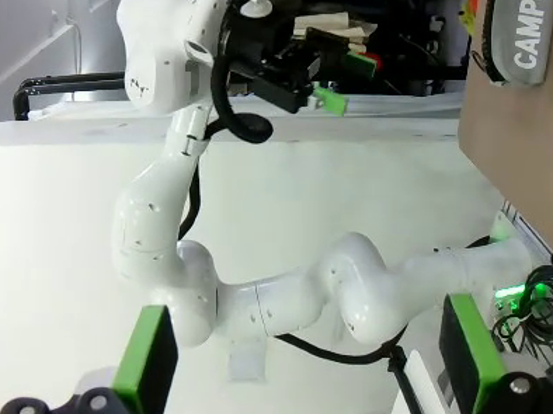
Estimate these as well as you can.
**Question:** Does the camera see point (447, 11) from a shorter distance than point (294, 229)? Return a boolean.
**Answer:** false

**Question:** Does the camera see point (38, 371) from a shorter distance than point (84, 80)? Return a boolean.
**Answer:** false

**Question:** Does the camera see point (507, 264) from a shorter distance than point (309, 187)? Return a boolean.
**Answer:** true

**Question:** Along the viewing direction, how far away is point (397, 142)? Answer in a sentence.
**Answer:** Its depth is about 192cm.

